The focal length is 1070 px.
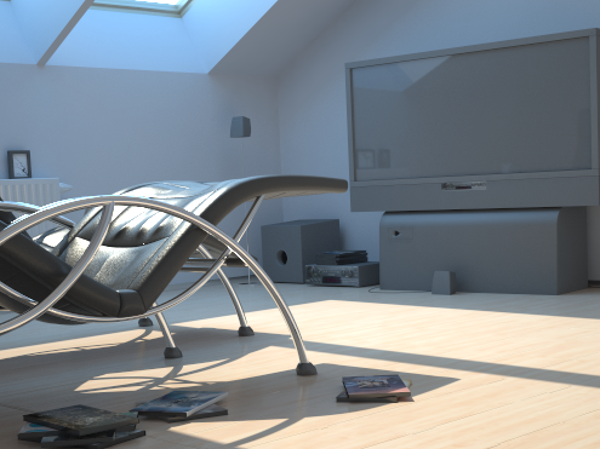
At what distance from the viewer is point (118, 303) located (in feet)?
10.7

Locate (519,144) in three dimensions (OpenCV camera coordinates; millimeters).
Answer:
(1249, -453, 6191)

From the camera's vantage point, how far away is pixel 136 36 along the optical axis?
7.42m

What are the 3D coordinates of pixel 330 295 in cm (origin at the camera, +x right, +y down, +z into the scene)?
(18, 44, 656)

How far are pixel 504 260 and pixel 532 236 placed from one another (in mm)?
224

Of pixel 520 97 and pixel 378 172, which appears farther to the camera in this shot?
pixel 378 172

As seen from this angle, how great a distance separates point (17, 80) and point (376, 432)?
175 inches

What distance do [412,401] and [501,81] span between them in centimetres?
338

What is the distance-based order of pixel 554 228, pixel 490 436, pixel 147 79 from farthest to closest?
pixel 147 79
pixel 554 228
pixel 490 436

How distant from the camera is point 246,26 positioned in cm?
736

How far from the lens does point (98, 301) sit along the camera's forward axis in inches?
127

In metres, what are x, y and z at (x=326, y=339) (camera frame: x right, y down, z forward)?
(0.12, 0.50, 4.68)

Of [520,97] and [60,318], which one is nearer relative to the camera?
[60,318]

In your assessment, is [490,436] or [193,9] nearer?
[490,436]

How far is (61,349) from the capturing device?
474cm

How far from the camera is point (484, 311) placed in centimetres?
543

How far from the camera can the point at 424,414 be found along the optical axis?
3.06 m

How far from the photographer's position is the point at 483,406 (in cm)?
315

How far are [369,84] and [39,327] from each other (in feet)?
8.55

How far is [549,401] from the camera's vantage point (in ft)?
10.4

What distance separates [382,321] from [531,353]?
1263mm

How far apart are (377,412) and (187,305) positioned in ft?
11.0

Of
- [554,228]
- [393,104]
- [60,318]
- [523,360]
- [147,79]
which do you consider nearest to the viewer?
[60,318]
